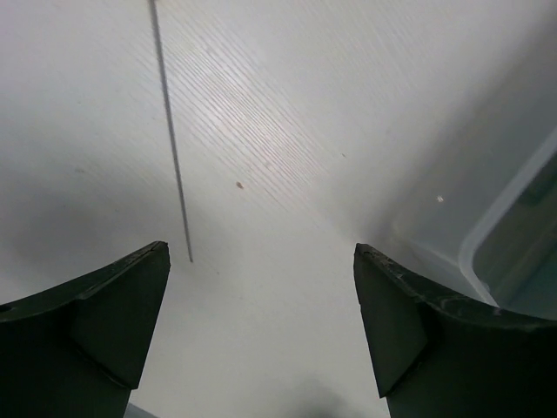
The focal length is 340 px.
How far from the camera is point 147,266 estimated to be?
0.125 m

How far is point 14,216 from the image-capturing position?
24.0cm

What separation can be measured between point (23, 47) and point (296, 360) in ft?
1.131

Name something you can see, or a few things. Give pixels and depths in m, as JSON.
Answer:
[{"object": "thin metal rod", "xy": [171, 131], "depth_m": 0.263}]

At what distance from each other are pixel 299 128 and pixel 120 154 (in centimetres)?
14.7

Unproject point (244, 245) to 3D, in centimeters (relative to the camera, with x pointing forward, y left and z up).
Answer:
(30.3, 2.5, -2.9)

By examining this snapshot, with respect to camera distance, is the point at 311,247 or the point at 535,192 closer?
the point at 311,247

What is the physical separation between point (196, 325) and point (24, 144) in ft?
0.636

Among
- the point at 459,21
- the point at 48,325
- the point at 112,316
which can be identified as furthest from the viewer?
the point at 459,21

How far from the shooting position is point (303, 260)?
12.84 inches

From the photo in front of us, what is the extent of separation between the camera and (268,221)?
1.002ft

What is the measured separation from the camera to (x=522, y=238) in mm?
423

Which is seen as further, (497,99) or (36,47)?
(497,99)

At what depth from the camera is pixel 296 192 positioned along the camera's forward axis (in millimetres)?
308

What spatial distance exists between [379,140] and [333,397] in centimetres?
28.2

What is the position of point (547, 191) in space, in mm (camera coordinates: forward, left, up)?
(417, -341, 26)

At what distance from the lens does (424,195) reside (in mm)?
357

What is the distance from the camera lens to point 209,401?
327 millimetres
